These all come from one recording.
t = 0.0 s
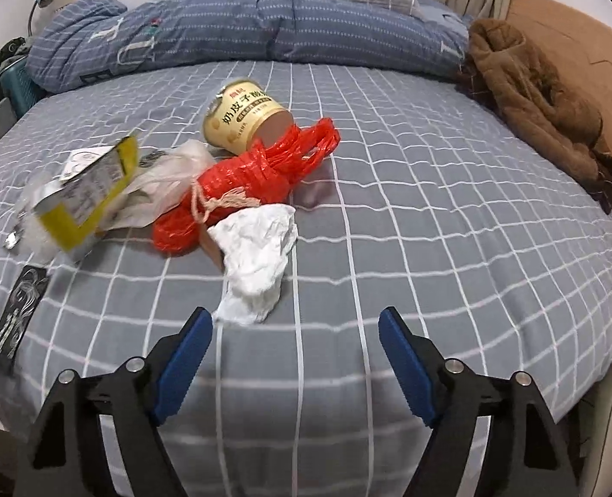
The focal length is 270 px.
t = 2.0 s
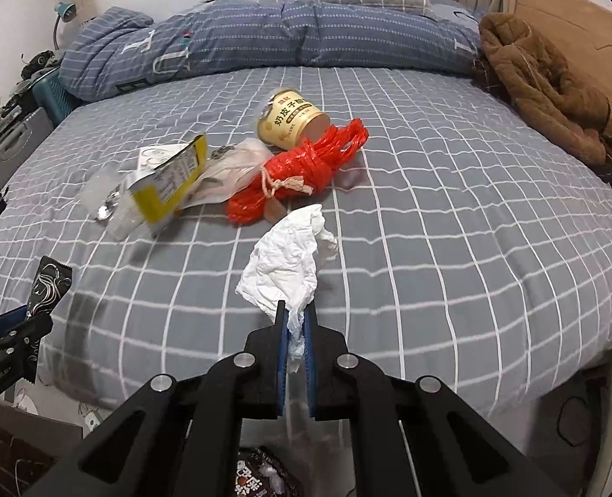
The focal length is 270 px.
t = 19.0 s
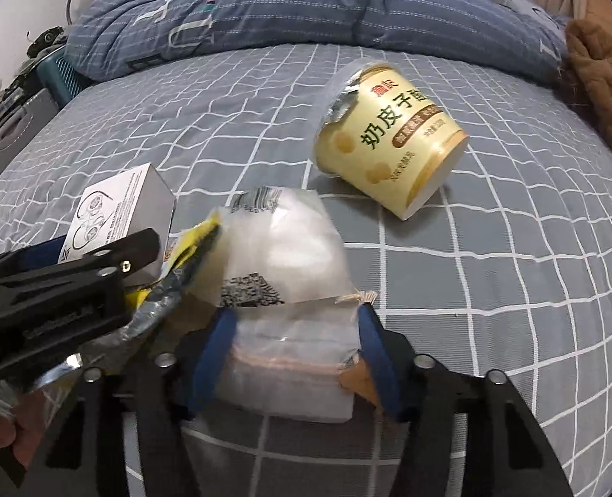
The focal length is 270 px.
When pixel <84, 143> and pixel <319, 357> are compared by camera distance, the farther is pixel <84, 143>.
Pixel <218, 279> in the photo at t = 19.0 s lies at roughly 0.104 meters from the camera.
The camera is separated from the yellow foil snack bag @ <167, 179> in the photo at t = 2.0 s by 0.225 meters.
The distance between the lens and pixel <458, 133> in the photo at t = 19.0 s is 0.110 meters.
